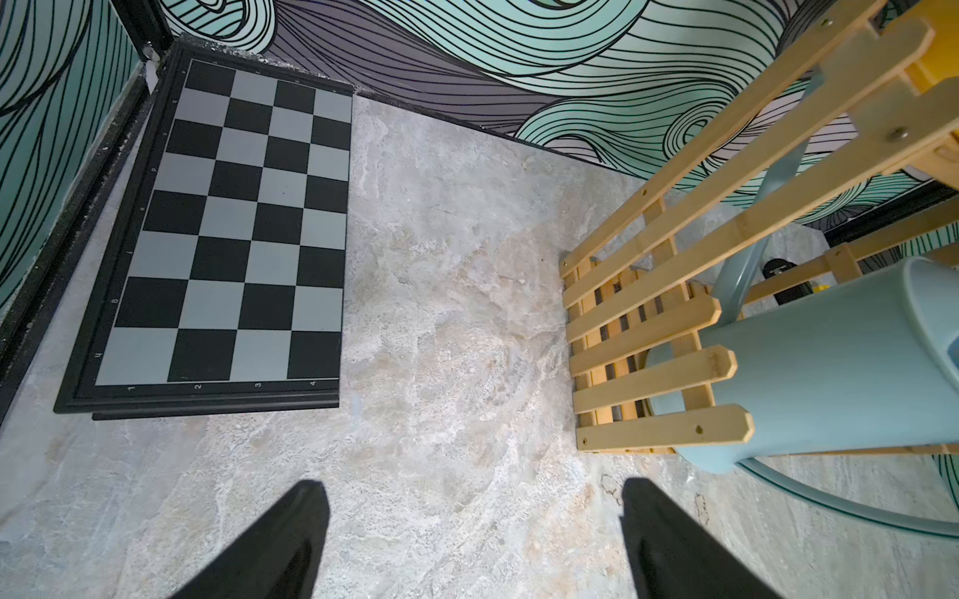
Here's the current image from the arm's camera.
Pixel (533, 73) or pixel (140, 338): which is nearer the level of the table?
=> pixel (140, 338)
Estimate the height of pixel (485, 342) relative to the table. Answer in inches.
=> 0.0
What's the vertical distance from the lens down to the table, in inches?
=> 12.4
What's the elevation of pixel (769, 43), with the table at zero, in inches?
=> 7.4
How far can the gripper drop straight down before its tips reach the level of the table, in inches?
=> 8.4
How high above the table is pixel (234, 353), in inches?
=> 1.4
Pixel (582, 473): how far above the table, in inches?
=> 0.0
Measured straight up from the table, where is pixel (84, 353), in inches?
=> 1.5
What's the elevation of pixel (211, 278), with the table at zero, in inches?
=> 1.4
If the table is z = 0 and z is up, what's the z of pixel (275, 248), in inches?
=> 1.5
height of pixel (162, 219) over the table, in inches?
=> 1.5
